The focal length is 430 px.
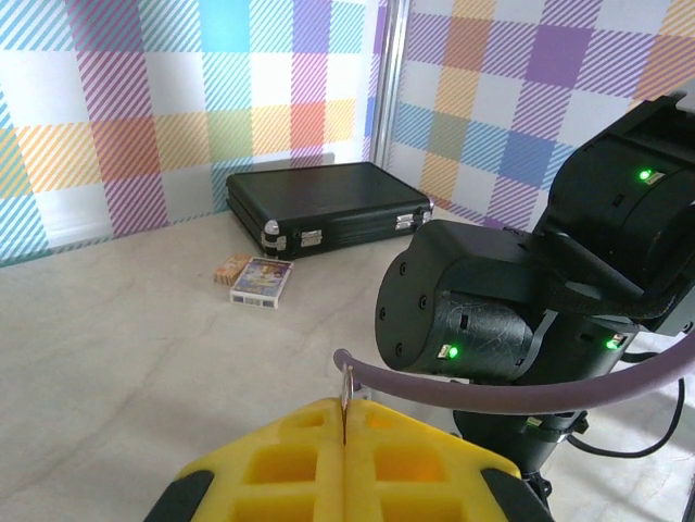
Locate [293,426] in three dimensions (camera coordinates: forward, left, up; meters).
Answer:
(0.078, 0.009, -0.030)

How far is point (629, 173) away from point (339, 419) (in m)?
0.179

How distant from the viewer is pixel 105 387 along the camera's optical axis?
0.400 meters

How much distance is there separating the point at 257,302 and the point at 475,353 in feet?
1.257

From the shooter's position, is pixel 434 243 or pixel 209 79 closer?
pixel 434 243

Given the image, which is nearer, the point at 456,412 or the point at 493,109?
the point at 456,412

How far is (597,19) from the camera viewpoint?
65.1cm

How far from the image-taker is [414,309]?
0.610ft

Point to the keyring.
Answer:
(345, 394)

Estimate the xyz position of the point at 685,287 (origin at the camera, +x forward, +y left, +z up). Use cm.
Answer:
(16.5, -13.4, -1.0)

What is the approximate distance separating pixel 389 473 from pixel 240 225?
0.670 meters

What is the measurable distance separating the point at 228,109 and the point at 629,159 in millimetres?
656

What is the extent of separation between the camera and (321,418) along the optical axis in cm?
8.2

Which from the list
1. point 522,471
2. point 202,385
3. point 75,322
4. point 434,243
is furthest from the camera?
point 75,322

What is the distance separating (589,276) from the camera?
0.622ft

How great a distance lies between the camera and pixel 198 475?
0.063m

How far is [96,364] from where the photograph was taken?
0.424 m

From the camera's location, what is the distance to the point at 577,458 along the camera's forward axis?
379 mm
